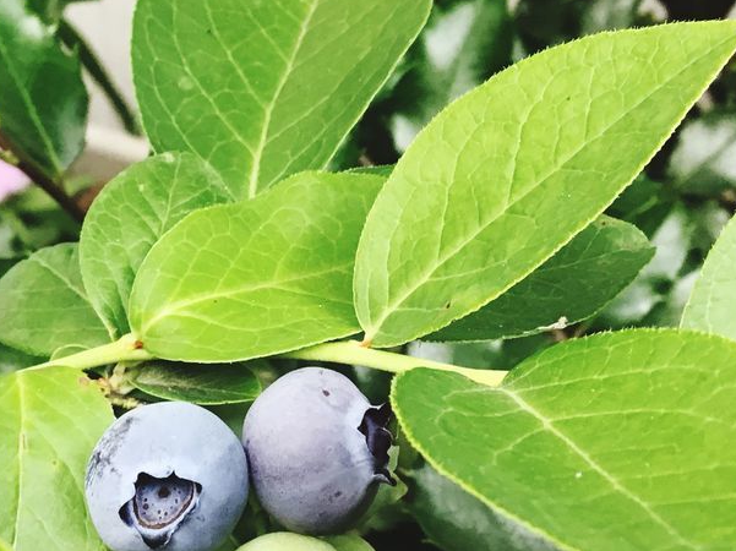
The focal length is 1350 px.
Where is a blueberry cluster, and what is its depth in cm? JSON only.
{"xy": [203, 503], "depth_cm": 12.9}
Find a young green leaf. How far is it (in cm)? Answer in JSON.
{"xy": [664, 476], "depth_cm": 10.6}
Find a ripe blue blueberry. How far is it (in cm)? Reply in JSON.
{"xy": [165, 484], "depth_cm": 12.6}
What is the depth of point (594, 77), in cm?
12.5
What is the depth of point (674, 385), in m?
0.115
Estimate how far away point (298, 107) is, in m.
0.166
